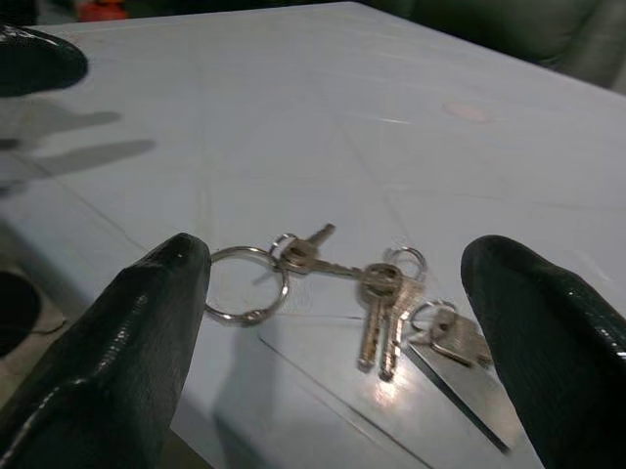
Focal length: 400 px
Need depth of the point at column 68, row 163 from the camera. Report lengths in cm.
22.3
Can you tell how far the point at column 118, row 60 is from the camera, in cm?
34.7
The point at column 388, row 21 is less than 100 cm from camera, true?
Yes.
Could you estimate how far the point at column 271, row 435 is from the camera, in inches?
5.2
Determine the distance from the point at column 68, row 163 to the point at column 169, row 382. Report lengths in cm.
19.8
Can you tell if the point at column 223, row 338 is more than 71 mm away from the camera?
Yes.
